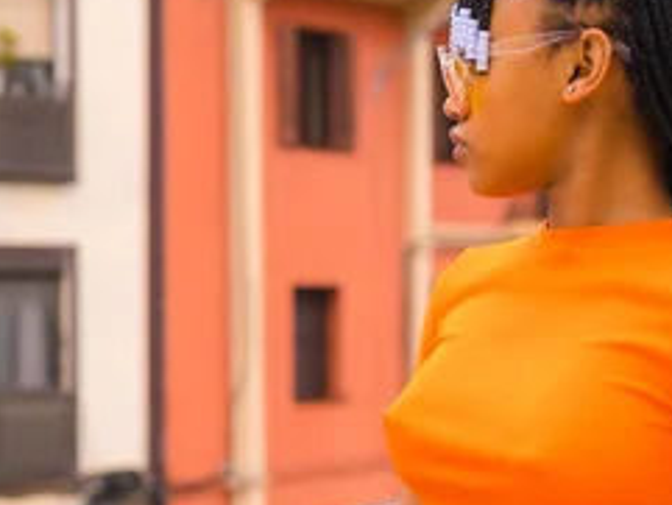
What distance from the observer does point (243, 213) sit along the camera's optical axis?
28.1 feet

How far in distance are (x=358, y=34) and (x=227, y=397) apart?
7.02 ft

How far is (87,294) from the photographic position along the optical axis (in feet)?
26.6

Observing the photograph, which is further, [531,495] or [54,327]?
[54,327]

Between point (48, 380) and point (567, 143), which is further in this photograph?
point (48, 380)

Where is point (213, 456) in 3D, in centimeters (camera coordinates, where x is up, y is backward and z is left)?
(-110, -850, 66)

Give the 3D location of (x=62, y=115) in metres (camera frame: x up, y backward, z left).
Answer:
(0.68, -7.99, 1.37)

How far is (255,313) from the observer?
860cm

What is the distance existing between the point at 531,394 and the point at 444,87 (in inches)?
6.6

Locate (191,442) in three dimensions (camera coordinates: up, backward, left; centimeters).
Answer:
(-101, -845, 78)

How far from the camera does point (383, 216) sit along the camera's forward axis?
358 inches

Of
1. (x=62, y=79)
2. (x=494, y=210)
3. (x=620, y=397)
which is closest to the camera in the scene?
(x=620, y=397)

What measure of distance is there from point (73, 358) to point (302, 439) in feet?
4.63

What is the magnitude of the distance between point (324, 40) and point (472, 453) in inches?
324

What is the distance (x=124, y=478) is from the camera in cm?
826

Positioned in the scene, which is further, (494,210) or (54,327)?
(494,210)

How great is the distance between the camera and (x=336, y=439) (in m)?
8.95

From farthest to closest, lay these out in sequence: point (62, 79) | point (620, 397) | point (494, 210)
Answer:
1. point (494, 210)
2. point (62, 79)
3. point (620, 397)

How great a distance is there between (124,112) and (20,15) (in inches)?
28.1

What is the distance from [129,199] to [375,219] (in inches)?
59.8

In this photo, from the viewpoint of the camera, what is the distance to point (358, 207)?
8961 mm

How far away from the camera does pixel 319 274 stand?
882 centimetres

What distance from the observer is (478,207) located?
968cm
